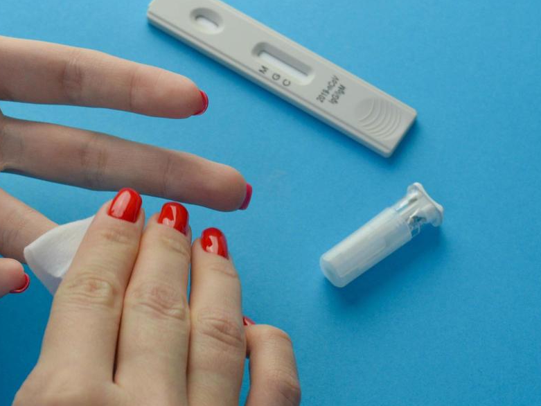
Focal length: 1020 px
distance camera to the surface at (48, 150)	22.2 cm.
distance camera to the rapid test cassette	25.1 cm.
distance camera to the clear plastic tube	23.5 cm.
distance camera to the surface at (384, 268)	23.9 cm.
distance camera to the surface at (424, 113)	25.1 cm.
distance camera to the surface at (539, 188)	24.6 cm.
